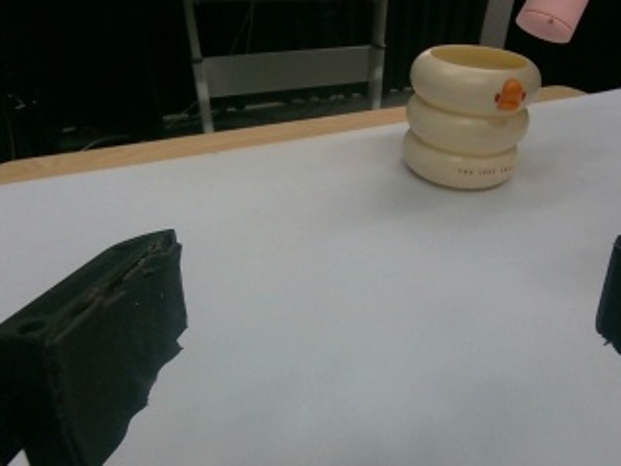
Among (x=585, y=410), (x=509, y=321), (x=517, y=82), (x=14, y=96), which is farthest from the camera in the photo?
(x=14, y=96)

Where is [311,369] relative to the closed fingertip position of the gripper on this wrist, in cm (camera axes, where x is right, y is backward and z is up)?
(-2.0, -9.5, -6.0)

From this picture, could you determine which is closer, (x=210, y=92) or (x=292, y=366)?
(x=292, y=366)

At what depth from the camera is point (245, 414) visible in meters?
0.188

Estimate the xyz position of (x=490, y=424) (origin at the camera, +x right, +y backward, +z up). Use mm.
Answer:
(80, -180, -85)

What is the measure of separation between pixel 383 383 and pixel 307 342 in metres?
0.044

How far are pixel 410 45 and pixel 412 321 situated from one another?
2.357 metres

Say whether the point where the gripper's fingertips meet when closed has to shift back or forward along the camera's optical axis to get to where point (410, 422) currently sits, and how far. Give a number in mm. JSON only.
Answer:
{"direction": "forward", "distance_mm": 71}

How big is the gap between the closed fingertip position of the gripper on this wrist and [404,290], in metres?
0.146

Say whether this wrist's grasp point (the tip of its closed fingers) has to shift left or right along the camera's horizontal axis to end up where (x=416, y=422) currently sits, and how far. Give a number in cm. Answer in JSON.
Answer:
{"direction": "right", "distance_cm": 2.6}

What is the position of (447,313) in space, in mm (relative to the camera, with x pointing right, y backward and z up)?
(78, -233, -46)

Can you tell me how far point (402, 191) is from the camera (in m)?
0.343

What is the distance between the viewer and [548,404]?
0.186m

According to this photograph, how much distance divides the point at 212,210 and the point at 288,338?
0.451 feet

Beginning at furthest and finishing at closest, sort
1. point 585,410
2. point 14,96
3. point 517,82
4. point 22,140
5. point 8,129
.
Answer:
point 14,96 → point 22,140 → point 8,129 → point 517,82 → point 585,410

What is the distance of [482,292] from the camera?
9.69 inches

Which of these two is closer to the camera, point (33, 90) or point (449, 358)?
point (449, 358)

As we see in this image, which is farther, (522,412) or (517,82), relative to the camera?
(517,82)

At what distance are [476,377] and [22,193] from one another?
1.155 feet

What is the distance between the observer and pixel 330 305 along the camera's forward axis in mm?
240

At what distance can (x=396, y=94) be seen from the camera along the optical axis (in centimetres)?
237.0

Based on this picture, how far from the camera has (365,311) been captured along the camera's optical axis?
0.774 ft

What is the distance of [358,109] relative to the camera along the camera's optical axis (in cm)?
206.8

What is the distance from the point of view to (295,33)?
1.845 meters

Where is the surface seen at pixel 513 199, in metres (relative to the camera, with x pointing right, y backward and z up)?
(0.168, -0.333, 0.028)

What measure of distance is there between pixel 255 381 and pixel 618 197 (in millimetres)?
335

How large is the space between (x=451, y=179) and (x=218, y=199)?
18.7cm
